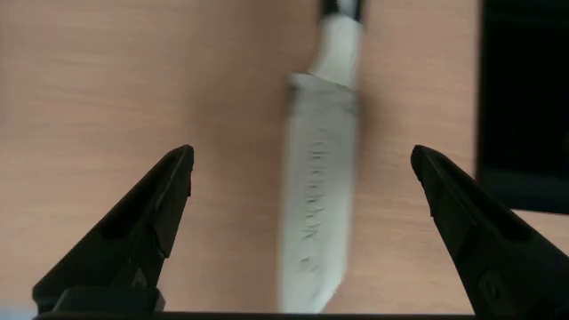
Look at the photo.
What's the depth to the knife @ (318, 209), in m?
Around 0.192 m.

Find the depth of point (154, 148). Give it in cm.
The camera is 20.7 cm from point (154, 148).

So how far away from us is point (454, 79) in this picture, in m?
Somewhere near 0.222 m.

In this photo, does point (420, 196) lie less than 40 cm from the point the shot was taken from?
Yes.

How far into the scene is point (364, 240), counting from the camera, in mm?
203 mm.

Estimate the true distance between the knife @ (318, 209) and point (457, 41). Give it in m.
Roughly 0.172 m in a straight line.

